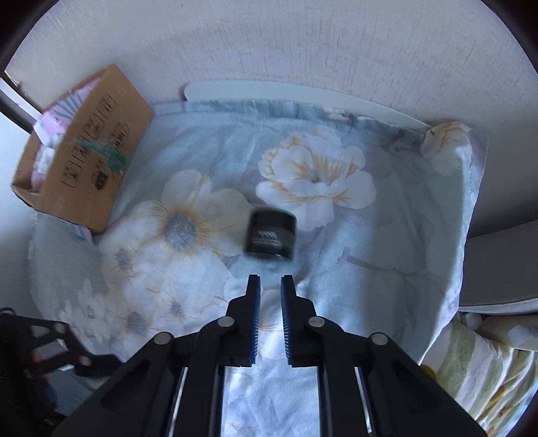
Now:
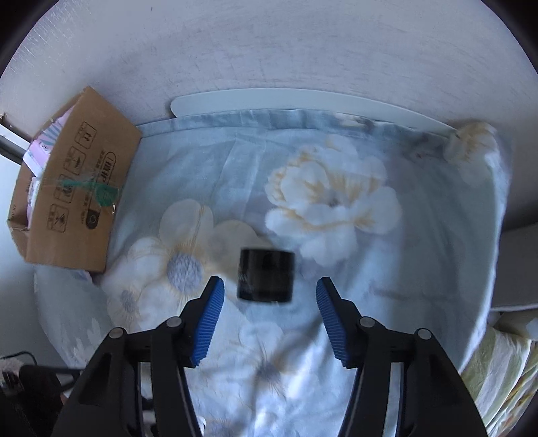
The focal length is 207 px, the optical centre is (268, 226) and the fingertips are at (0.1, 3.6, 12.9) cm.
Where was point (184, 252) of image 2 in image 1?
[182, 214]
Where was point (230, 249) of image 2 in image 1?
[224, 213]
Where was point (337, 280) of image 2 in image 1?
[314, 244]
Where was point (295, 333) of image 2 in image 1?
[274, 290]
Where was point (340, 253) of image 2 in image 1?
[318, 221]
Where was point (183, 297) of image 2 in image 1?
[177, 253]
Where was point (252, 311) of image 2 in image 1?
[237, 266]
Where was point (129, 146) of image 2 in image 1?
[142, 123]
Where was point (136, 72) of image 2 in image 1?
[159, 57]
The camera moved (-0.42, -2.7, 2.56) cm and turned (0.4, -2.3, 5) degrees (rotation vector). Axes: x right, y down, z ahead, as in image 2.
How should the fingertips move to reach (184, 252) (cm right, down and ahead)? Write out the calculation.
Same point in image 1: (182, 214)
Lens distortion: too large to triangulate
Depth by eye ≈ 16.7 cm
Right of the camera ≈ -7.2 cm
Down from the camera ≈ 2.2 cm
Offset = (right, down, depth) - fingertips = (-7.2, 2.2, 16.7) - (0.1, 3.6, 12.9) = (-7.3, -1.4, 3.8) cm
If I closed now, would that point be between the fingertips? no
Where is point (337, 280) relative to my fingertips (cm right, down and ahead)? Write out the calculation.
Same point in image 1: (314, 244)
Lens distortion: too large to triangulate
Depth by eye ≈ 14.4 cm
Right of the camera ≈ 5.1 cm
Down from the camera ≈ 4.0 cm
Offset = (right, down, depth) - fingertips = (5.1, 4.0, 14.4) - (0.1, 3.6, 12.9) = (5.0, 0.4, 1.5) cm
If I closed now, would that point be between the fingertips? no
